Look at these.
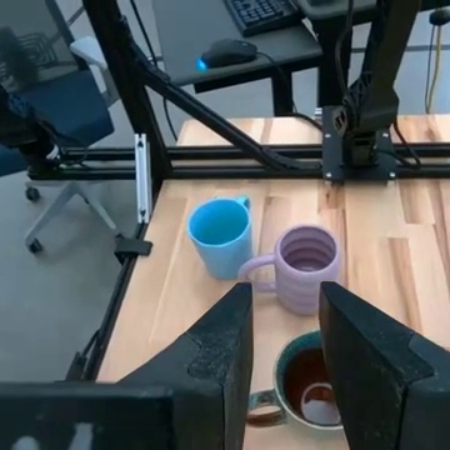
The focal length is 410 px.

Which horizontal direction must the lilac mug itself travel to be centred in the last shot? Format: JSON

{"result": "left"}

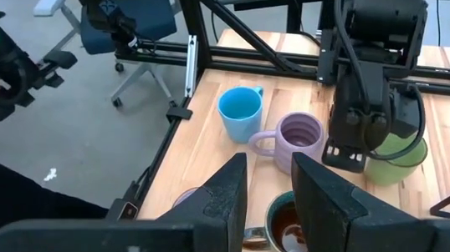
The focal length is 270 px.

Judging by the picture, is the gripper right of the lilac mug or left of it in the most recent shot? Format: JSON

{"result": "left"}

